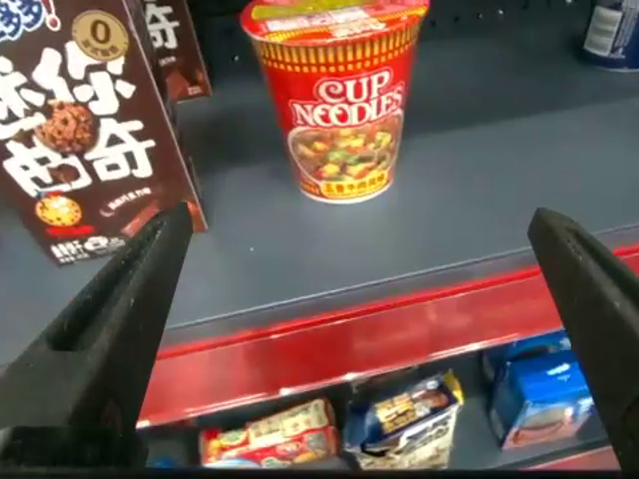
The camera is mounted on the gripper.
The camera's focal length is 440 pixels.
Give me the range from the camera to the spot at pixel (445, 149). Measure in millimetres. 271 mm.
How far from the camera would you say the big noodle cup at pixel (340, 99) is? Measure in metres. 0.189 m.
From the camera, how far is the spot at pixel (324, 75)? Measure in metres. 0.180 m.
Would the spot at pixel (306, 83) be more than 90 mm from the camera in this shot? Yes.
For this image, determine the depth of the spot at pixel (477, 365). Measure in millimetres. 549 mm.
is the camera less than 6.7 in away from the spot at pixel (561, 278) Yes.
